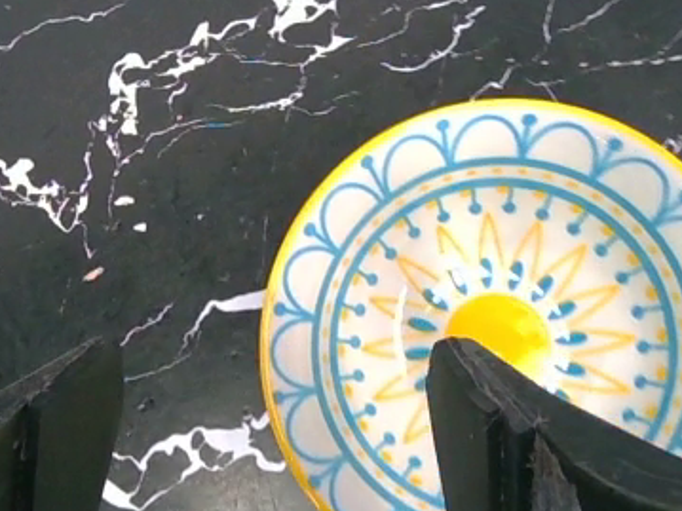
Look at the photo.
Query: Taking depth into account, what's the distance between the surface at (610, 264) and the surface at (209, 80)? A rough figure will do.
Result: 15 cm
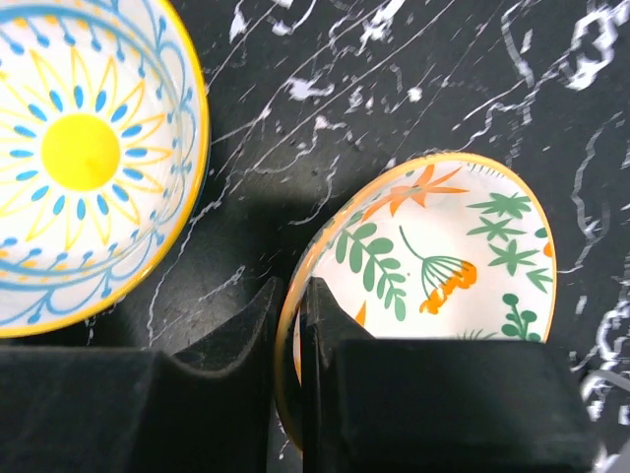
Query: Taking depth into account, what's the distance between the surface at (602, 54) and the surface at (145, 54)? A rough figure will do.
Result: 22 cm
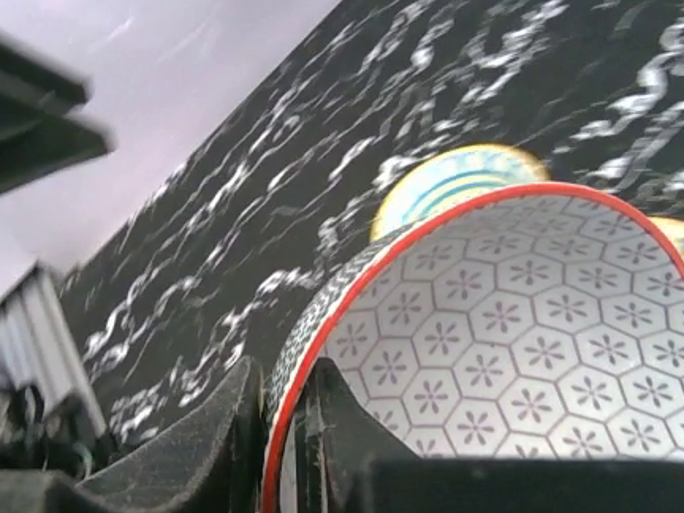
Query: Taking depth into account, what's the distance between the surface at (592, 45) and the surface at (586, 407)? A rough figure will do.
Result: 44 cm
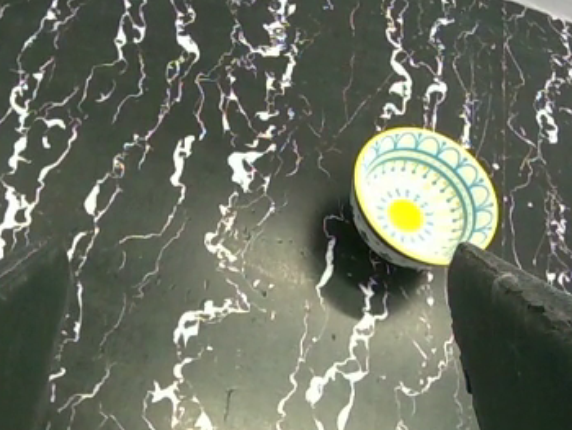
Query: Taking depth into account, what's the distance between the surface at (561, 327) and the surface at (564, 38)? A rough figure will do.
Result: 76 cm
